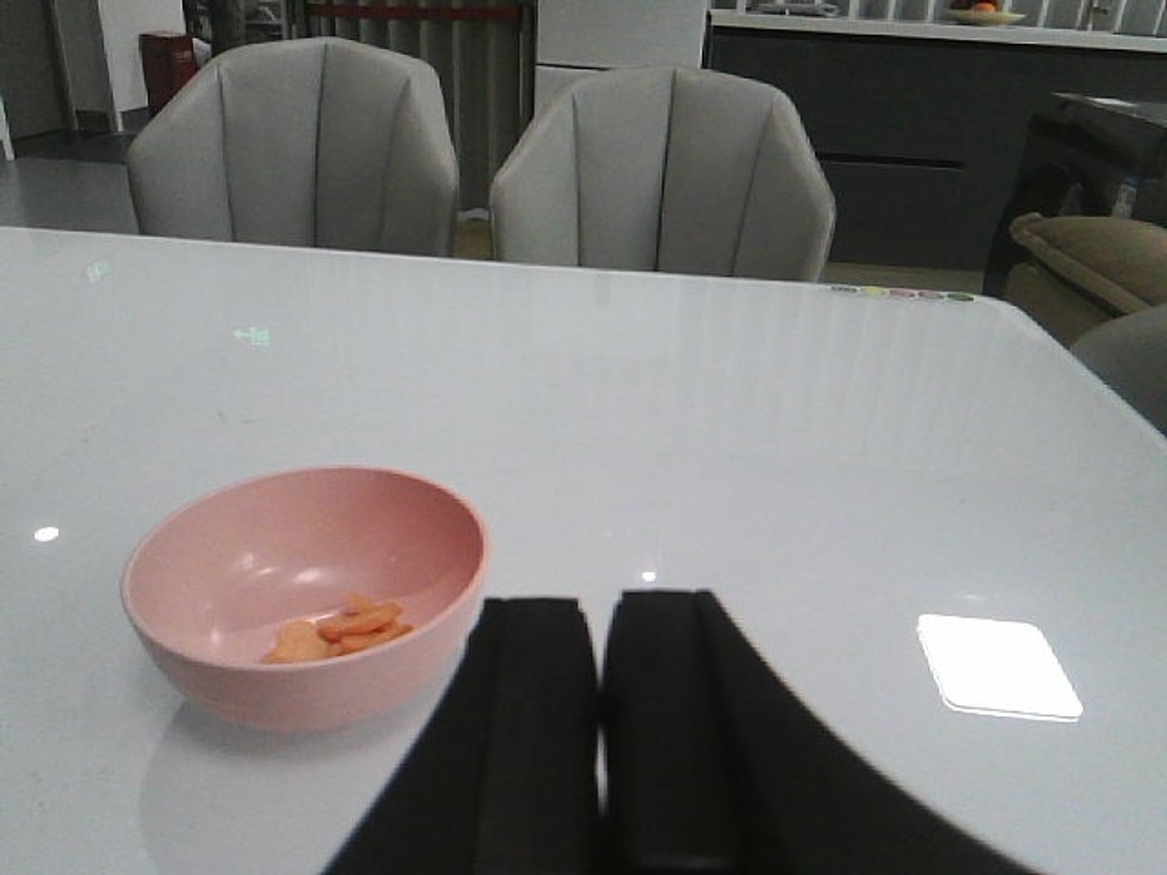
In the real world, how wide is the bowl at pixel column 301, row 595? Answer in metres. 0.126 m
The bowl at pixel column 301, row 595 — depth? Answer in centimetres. 37.8 cm
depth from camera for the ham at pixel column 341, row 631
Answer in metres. 0.358 m
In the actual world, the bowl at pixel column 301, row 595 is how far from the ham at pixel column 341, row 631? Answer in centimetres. 3.2 cm
